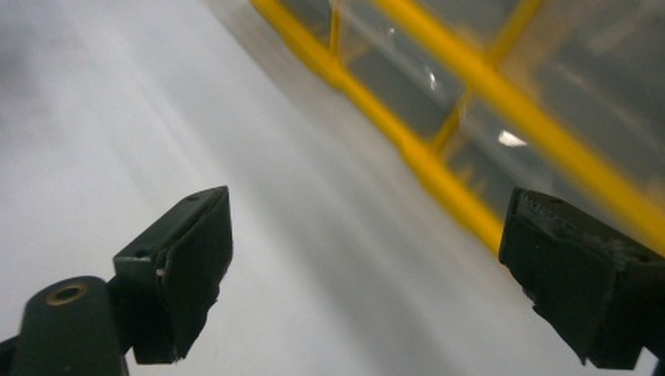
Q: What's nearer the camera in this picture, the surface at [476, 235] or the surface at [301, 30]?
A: the surface at [476, 235]
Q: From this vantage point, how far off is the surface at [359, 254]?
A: 25.9 cm
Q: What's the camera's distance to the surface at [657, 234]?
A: 15.2 cm
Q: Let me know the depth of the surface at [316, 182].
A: 28.1 cm
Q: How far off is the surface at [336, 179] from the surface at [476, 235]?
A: 11.9 cm
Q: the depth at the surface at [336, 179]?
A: 28.3 cm
